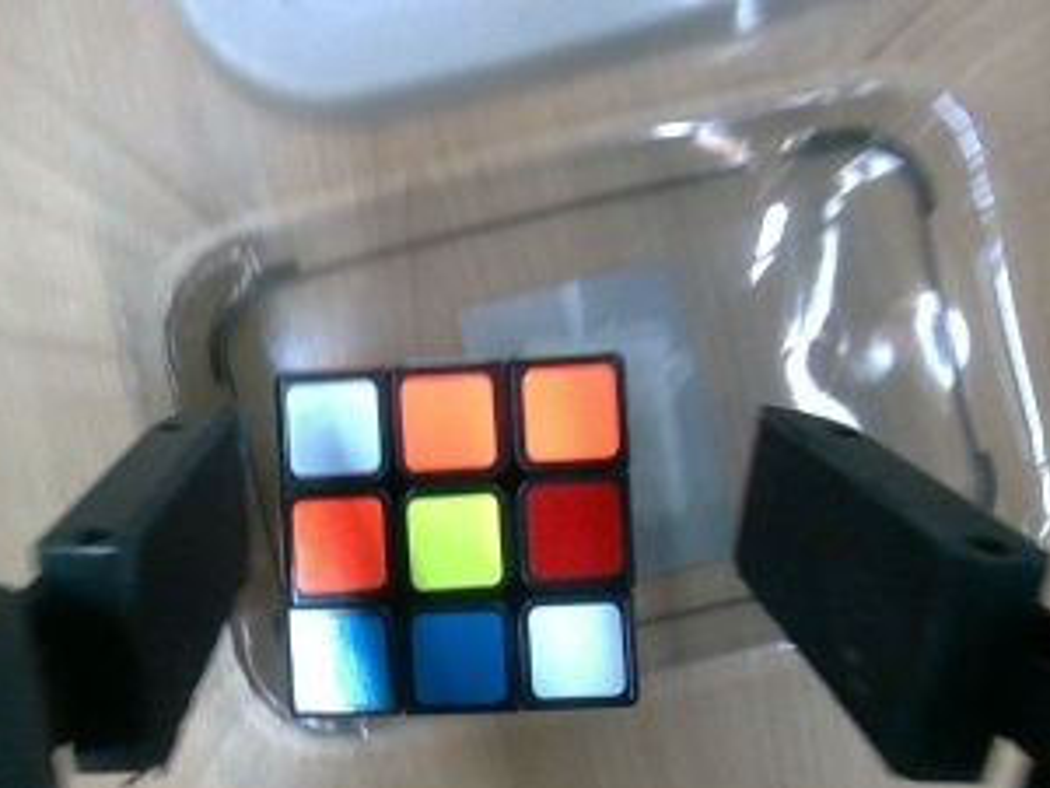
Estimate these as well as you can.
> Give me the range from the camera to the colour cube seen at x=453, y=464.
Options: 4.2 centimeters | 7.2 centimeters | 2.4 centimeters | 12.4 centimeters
12.4 centimeters
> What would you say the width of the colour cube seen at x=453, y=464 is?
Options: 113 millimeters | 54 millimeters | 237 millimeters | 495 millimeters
54 millimeters
